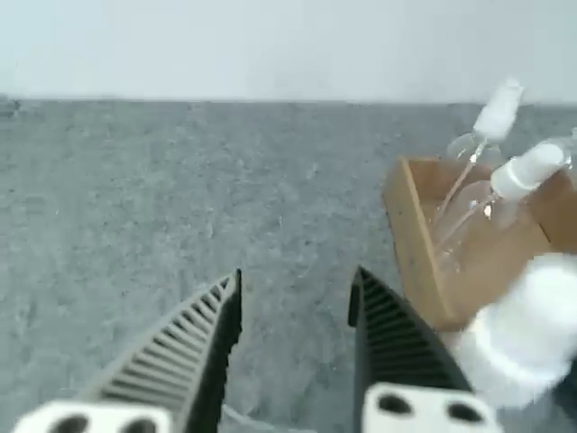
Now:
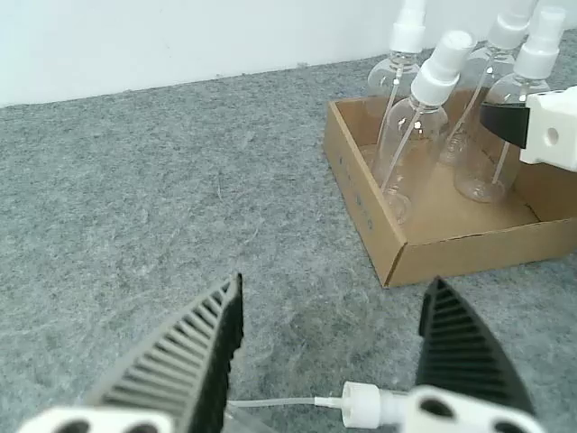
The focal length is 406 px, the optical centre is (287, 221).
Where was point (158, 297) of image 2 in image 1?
hidden
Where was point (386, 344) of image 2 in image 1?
hidden
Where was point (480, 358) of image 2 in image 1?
on the gripper
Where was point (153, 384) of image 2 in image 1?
on the gripper
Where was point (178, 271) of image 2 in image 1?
hidden
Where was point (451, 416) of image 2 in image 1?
on the gripper
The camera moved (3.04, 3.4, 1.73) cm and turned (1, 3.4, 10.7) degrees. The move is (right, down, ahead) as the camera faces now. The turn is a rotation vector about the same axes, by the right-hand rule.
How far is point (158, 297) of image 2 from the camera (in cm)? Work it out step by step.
Same point in image 1: hidden, so can't triangulate
Estimated depth ≈ 29.5 cm
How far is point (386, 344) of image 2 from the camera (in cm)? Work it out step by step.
Same point in image 1: hidden, so can't triangulate
Estimated depth ≈ 28.0 cm
